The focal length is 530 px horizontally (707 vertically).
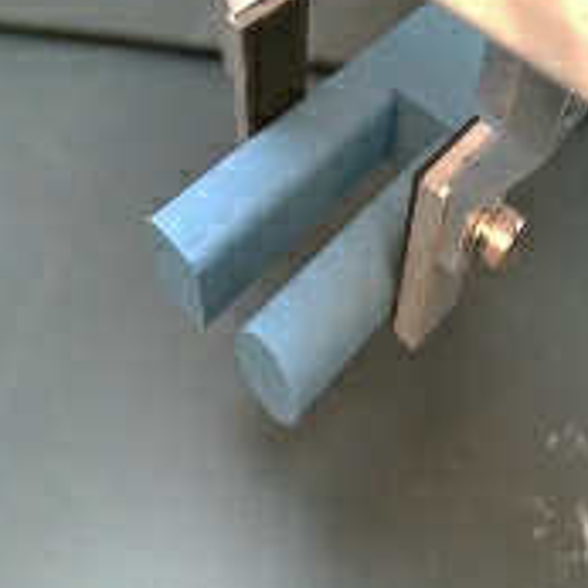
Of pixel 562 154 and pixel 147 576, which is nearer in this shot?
pixel 147 576

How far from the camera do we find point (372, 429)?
18.8cm

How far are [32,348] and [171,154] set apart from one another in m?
0.096

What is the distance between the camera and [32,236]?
23.6 cm

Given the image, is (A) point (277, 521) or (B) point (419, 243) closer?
(B) point (419, 243)

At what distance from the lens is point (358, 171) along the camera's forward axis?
0.169 metres

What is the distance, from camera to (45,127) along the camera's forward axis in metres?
0.273

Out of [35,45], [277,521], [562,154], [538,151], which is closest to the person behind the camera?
[538,151]

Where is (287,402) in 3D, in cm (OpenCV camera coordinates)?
(-0.2, 1.9, 12.4)

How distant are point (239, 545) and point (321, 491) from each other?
3.0 cm

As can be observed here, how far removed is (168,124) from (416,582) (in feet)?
0.658

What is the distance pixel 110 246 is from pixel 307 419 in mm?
106

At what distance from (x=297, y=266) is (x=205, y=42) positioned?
125 millimetres

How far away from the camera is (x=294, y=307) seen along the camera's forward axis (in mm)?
126

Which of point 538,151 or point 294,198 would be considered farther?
point 294,198

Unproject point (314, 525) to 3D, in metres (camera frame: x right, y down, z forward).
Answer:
(0.007, 0.057, 0.170)

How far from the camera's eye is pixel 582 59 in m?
0.065

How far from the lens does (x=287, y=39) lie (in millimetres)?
153

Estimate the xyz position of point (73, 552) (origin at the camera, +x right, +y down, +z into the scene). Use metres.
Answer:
(-0.070, 0.062, 0.167)

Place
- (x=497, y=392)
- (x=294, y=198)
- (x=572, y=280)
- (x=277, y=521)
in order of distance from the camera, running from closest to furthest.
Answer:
(x=294, y=198)
(x=277, y=521)
(x=497, y=392)
(x=572, y=280)

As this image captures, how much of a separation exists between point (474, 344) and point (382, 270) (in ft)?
0.285

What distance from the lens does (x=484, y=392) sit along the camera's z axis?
0.639 feet

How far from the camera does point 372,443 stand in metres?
0.185
